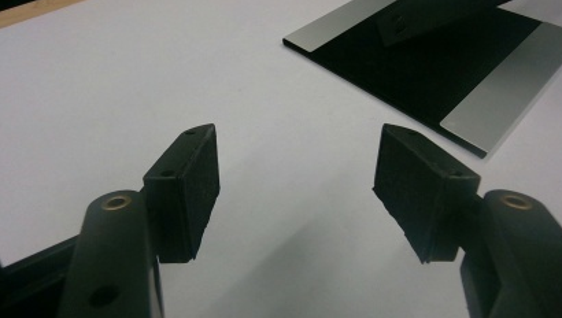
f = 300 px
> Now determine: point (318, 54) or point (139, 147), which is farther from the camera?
point (318, 54)
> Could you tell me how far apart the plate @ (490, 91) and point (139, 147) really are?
22.8 cm
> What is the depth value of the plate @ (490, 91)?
19.7 cm
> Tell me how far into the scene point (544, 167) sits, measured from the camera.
16.1 cm
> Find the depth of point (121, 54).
23.9 cm
